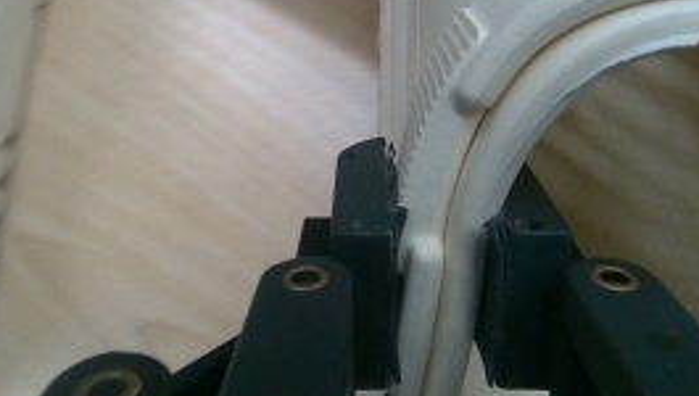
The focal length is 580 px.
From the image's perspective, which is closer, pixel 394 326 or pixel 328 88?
pixel 394 326

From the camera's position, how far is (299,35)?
8.54 inches

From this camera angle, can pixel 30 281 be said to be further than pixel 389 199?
Yes

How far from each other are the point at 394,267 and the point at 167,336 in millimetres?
136

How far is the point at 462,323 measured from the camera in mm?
86

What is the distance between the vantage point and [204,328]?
0.635ft

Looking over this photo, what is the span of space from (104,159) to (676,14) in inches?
7.67

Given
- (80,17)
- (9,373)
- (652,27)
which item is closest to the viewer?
(652,27)

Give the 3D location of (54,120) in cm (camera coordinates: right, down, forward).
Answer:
(-11.1, -3.0, 22.0)

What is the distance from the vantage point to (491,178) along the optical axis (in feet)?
0.261

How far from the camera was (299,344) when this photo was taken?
0.202 ft

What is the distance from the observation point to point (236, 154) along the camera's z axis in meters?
0.207

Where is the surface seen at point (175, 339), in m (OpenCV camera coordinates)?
(-0.056, 0.046, 0.194)

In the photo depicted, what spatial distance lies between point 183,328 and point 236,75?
9.2cm

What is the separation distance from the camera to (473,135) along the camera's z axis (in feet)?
0.262

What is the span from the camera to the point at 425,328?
86 millimetres

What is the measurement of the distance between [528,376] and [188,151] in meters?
0.160

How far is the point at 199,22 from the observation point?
0.732 ft

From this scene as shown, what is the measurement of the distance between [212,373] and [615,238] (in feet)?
0.484

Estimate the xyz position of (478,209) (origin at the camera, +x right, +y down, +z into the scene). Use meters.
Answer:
(0.018, 0.002, 0.081)

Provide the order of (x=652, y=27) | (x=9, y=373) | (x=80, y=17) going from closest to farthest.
1. (x=652, y=27)
2. (x=9, y=373)
3. (x=80, y=17)

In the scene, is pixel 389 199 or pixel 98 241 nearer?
pixel 389 199
